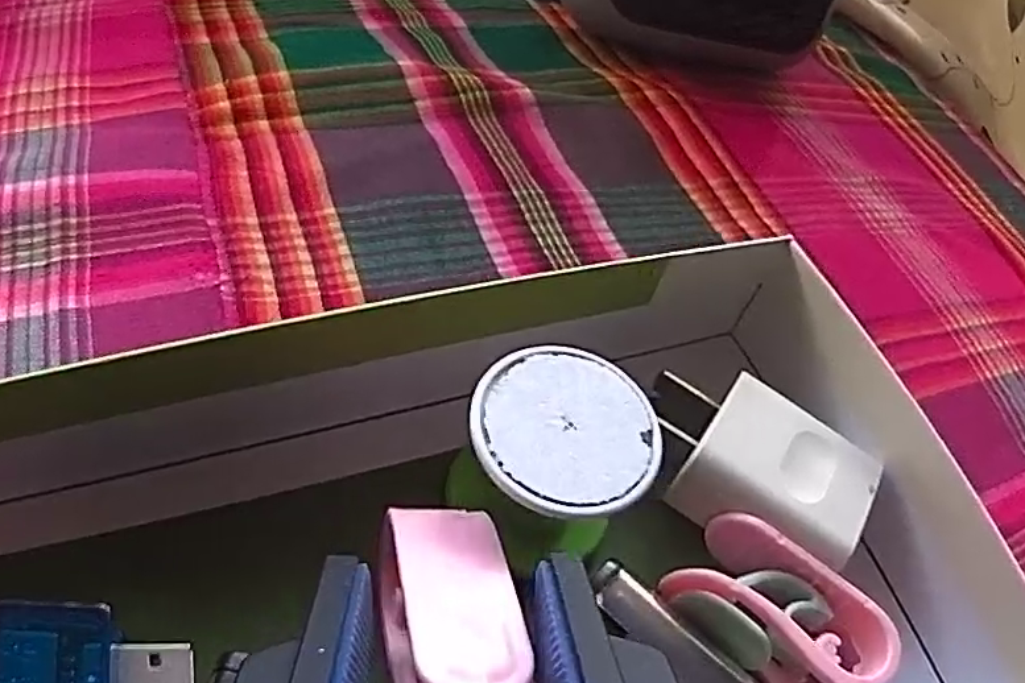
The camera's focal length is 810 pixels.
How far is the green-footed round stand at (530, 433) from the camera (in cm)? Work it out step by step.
Physical span ≈ 3.3 cm
Endpoints: (479, 382), (613, 515)
Span in pixels = √((613 − 479)² + (515 − 382)²) = 189 px
Distance = focal length × physical span / span in pixels = 810 × 3.3 / 189 = 14.1 cm
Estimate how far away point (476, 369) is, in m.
0.165
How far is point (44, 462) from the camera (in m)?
0.133
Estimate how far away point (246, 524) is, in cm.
15.2
